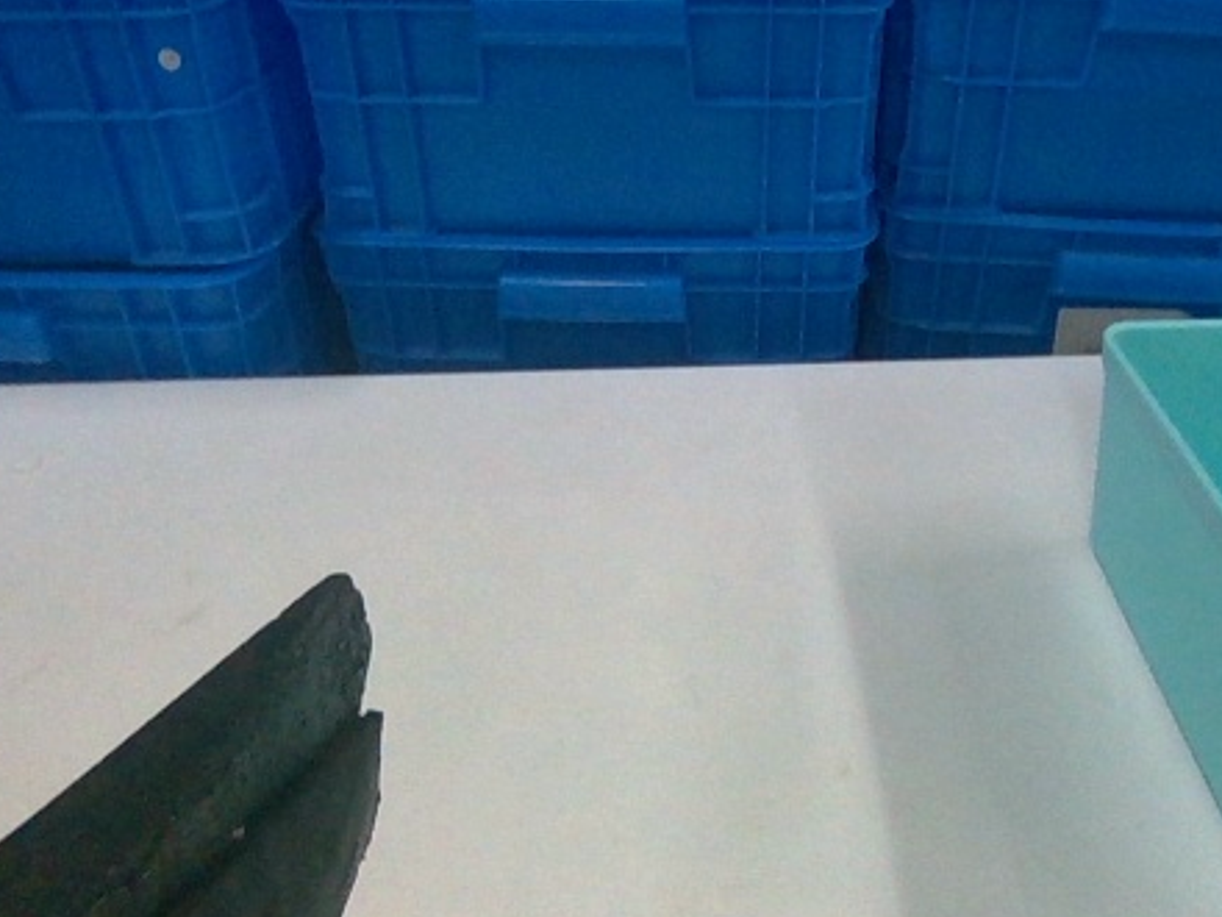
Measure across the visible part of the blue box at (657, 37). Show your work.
Real span ~ 29.0 cm
Endpoints: (301, 37), (879, 37)
Apparent span = 879 - 301 = 578 px
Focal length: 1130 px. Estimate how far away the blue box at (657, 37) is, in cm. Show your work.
Depth = focal length * real span / apparent span = 1130 * 29.0 / 578 = 56.7 cm
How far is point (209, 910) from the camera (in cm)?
7.5
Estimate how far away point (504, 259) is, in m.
0.625
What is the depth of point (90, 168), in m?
0.552
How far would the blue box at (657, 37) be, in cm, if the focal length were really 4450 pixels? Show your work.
Depth = focal length * real span / apparent span = 4450 * 29.0 / 578 = 223.3 cm
